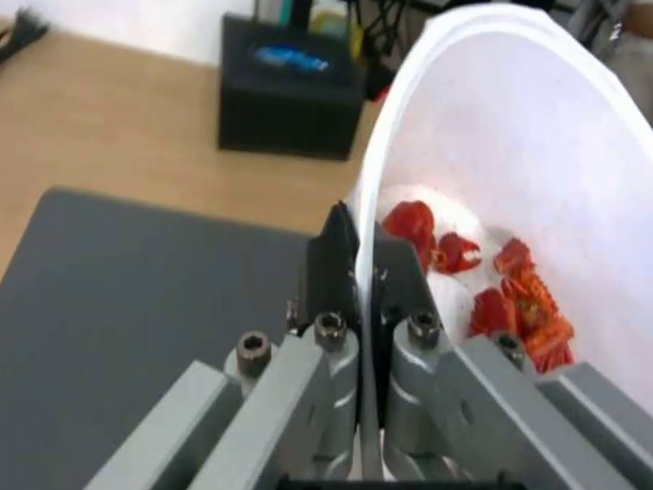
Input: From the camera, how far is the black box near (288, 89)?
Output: Approximately 50.9 cm.
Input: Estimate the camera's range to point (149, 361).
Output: 37.7 cm, roughly.
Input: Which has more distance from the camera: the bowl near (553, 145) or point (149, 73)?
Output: Point (149, 73) is the more distant one.
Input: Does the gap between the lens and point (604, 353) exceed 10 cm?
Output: Yes
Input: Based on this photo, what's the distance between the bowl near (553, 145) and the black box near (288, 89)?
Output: Close to 36.6 cm.
